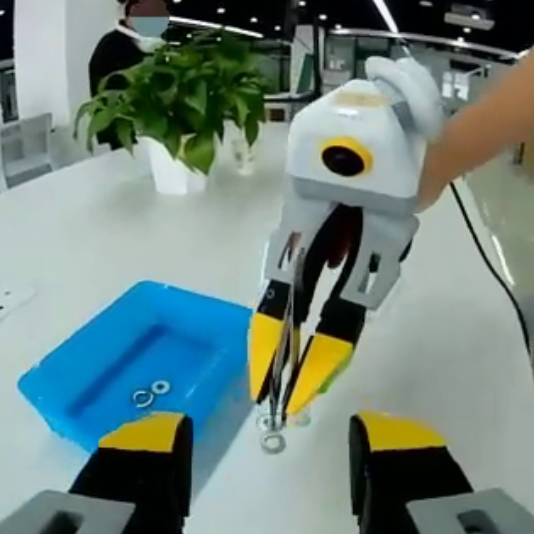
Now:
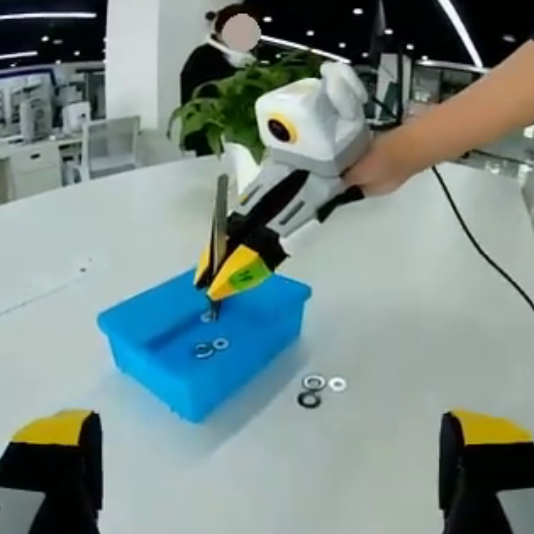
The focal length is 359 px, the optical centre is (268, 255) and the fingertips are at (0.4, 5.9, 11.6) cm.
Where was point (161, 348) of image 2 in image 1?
[90, 406]
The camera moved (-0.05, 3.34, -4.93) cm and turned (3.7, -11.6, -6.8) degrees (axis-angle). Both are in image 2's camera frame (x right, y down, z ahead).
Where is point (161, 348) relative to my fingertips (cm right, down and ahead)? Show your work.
In image 1: (90, 406)
Lens distortion: too large to triangulate
Depth by eye ≈ 32.2 cm
Right of the camera ≈ -10.1 cm
Down from the camera ≈ 8.8 cm
From the fingertips = (right, down, depth) − fingertips = (-10.1, 8.8, 32.2) − (0.4, 5.9, 11.6) = (-10.5, 2.9, 20.6) cm
Would the fingertips close on that exact spot? no
